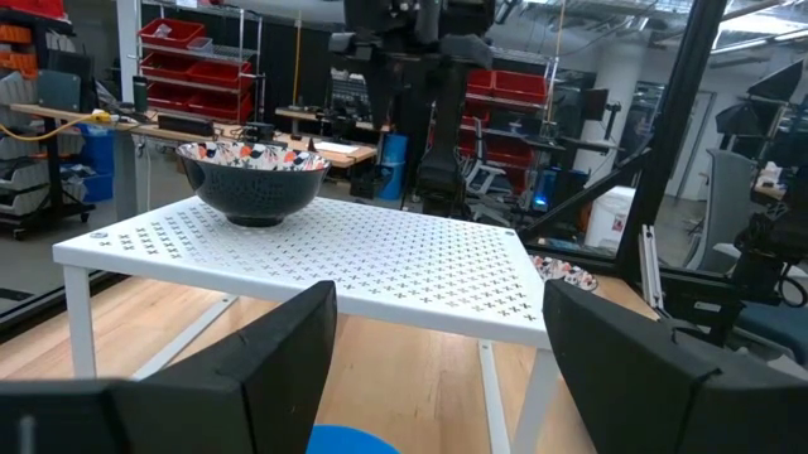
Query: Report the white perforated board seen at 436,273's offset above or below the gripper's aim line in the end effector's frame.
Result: 7 centimeters down
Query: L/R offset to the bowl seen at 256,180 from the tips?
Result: 12 centimeters left
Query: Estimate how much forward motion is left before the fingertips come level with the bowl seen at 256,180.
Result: 19 centimeters
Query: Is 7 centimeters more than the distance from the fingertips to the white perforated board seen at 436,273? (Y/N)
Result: N
